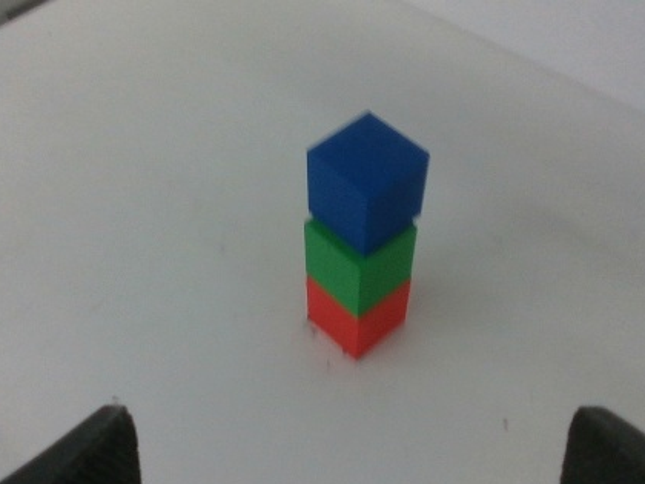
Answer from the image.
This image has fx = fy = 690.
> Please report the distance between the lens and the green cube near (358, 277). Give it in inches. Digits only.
15.8
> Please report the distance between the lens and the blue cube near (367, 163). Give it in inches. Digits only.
14.5
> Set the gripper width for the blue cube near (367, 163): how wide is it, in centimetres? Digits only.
6.8
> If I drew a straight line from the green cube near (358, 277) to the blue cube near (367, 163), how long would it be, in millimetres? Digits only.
68
